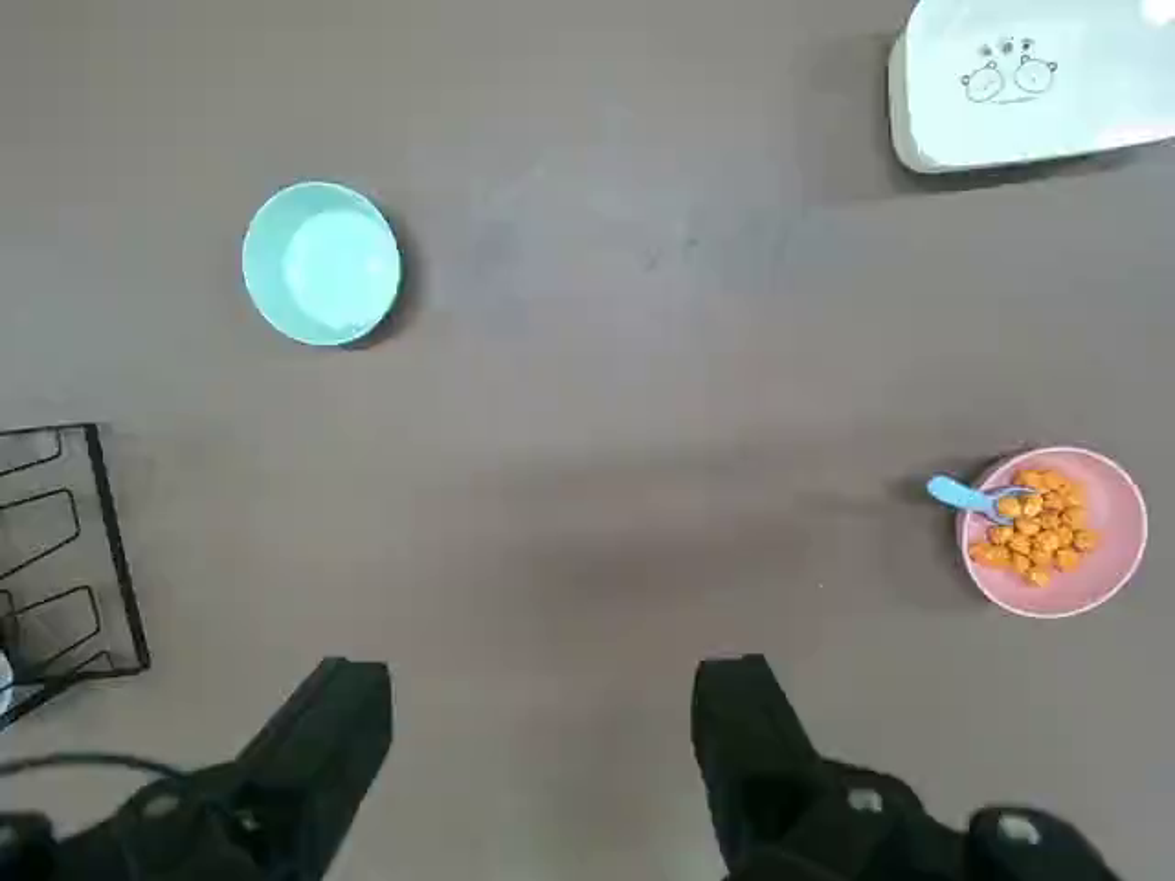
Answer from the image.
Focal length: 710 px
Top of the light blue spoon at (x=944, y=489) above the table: 0.081 m
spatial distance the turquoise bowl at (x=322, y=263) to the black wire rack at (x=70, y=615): 0.396 m
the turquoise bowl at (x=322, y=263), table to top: 0.033 m
